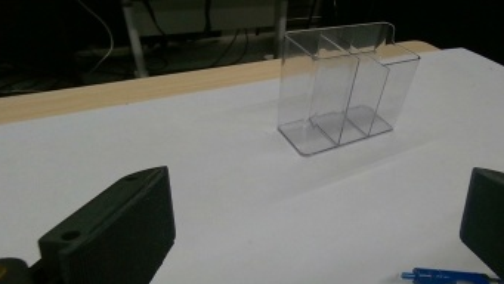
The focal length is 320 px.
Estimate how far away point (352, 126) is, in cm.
32.8
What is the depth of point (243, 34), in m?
2.140
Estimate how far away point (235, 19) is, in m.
1.601
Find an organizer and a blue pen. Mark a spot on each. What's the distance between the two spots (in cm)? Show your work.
Organizer: at (348, 70), depth ≈ 27.3 cm
Blue pen: at (435, 281), depth ≈ 21.7 cm
Offset across the image ≈ 17.0 cm
Depth offset = 27.3 - 21.7 = 5.6 cm
Straight-line distance = √(offset across the image² + depth offset²) = √(17.0² + 5.6²) = 17.9 cm
